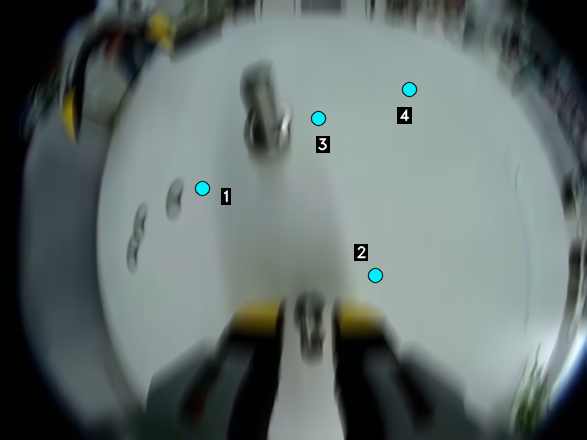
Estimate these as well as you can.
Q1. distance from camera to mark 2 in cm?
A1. 13.1 centimetres

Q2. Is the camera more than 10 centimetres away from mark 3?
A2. yes

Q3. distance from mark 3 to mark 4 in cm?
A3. 13.8 centimetres

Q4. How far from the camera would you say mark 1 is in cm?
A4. 14.4 centimetres

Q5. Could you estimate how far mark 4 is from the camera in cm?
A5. 16.8 centimetres

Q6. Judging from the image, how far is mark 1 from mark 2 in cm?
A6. 15.1 centimetres

